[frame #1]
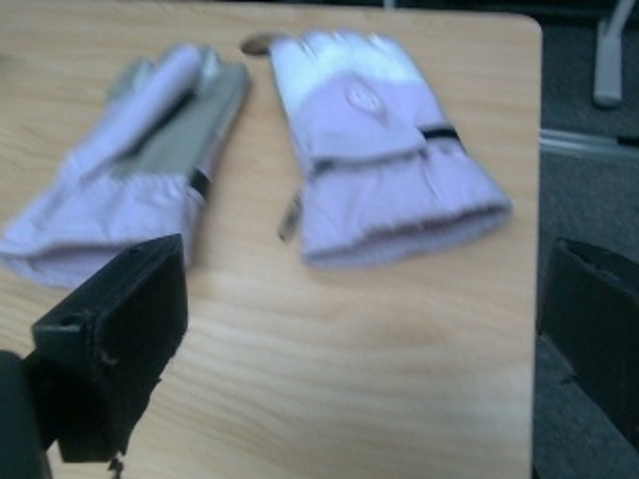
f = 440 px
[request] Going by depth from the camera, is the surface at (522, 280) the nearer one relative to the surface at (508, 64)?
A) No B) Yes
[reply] B
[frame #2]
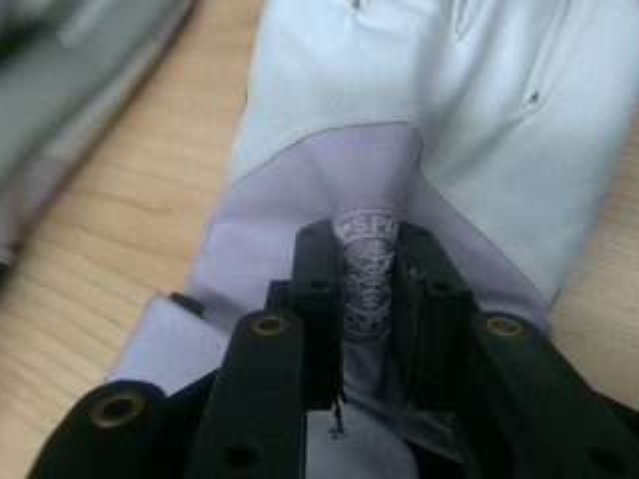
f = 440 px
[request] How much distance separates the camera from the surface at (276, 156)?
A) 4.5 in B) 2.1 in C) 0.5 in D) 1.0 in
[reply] A
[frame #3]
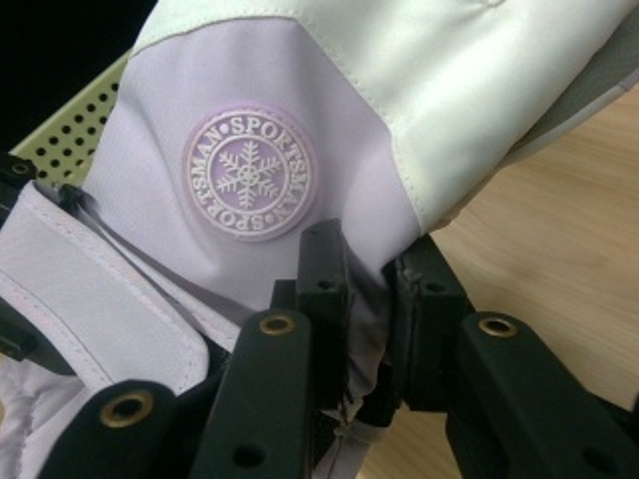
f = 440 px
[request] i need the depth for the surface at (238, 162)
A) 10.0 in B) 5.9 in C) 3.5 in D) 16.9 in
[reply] C
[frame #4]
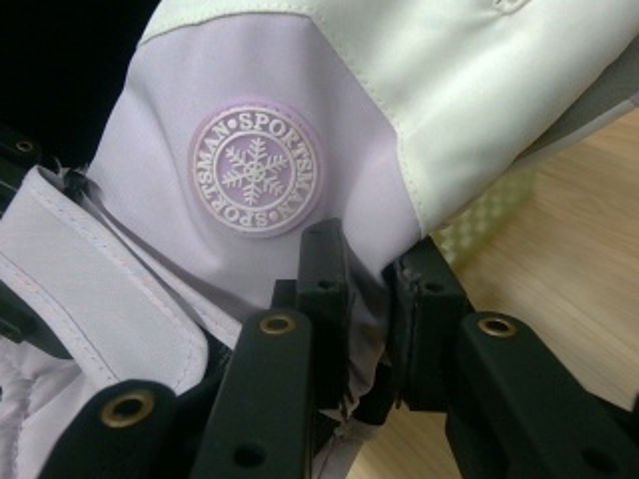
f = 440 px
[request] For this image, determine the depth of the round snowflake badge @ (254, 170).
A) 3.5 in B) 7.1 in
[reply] A
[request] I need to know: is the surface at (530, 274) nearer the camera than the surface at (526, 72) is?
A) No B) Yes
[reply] A
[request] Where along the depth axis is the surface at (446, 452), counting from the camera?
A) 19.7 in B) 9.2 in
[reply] B
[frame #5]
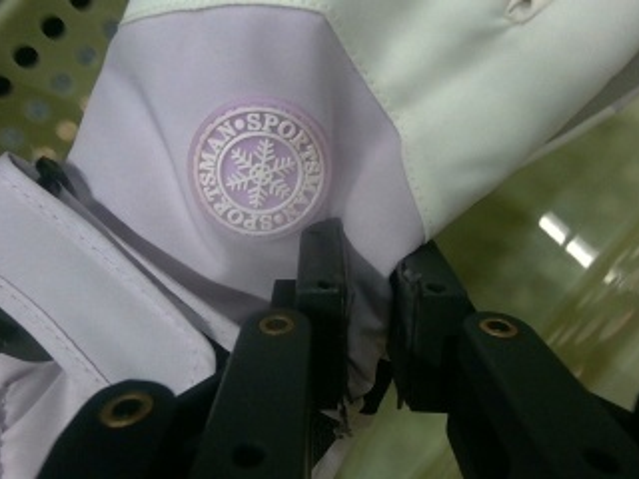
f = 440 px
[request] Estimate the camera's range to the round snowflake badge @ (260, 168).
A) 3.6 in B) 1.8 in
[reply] A
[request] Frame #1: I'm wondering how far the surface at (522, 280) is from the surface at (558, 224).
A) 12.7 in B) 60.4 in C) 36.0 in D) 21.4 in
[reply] C
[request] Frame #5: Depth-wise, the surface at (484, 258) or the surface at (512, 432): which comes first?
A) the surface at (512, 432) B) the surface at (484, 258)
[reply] A
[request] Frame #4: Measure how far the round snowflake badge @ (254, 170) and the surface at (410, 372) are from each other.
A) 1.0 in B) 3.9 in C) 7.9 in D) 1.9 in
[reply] D
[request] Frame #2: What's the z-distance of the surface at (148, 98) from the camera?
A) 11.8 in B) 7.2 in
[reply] B
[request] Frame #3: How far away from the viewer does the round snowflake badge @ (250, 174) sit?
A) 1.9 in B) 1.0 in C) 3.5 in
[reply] C
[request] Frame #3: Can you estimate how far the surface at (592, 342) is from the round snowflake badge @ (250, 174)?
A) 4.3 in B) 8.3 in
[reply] B
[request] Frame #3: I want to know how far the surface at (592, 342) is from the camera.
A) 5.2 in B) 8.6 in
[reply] B
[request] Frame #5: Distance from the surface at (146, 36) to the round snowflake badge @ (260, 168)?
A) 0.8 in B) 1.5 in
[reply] B
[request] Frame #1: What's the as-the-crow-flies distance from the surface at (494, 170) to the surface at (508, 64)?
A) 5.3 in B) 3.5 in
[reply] A
